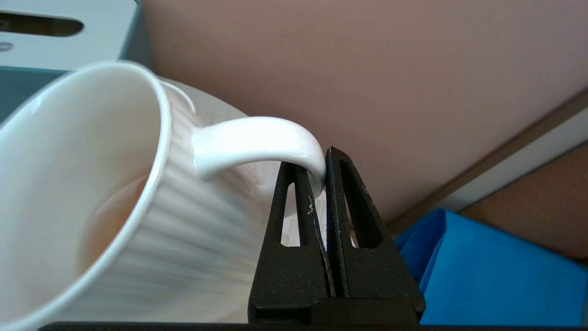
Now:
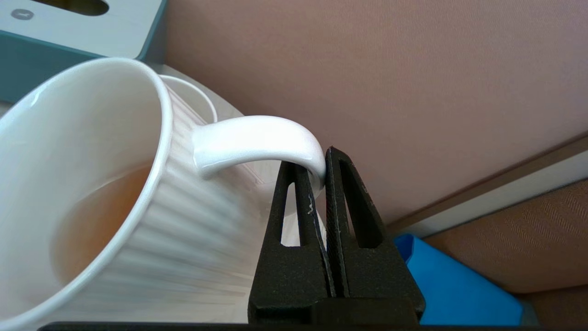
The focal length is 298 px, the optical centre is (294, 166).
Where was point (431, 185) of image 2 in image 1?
[456, 153]
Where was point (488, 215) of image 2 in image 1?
[526, 176]
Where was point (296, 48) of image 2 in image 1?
[281, 32]
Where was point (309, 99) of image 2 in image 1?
[305, 83]
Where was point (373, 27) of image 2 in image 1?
out of view
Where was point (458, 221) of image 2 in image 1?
[494, 188]
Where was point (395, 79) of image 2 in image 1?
[390, 43]
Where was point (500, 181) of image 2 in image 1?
[534, 135]
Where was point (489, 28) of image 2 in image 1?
out of view
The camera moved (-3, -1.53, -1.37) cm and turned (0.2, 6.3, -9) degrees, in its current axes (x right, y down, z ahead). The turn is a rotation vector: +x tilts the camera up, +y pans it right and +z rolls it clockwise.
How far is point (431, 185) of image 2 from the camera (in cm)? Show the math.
Same point in image 1: (456, 153)
Lens distortion: small
With the camera's turn undone = (456, 153) rotated by (-0.2, -6.3, 9) degrees = (416, 176)
Parallax in x = 416 - 431 = -15 px
Pixels from centre = 416 - 294 = 122 px
Depth = (focal length * move right - pixels from centre * move ahead) / parallax = (298 * (-3) - 122 * (-1.37)) / (-15) = (-894 - (-167.14)) / (-15) = -726.86 / (-15) = 48.5 cm
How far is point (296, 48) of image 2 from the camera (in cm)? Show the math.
Same point in image 1: (281, 32)
Lens distortion: small
With the camera's turn undone = (281, 32) rotated by (-0.2, -6.3, 9) degrees = (269, 29)
Parallax in x = 269 - 296 = -27 px
Pixels from centre = 269 - 294 = -25 px
Depth = (focal length * move right - pixels from centre * move ahead) / parallax = (298 * (-3) - (-25) * (-1.37)) / (-27) = (-894 - 34.25) / (-27) = -928.25 / (-27) = 34.4 cm
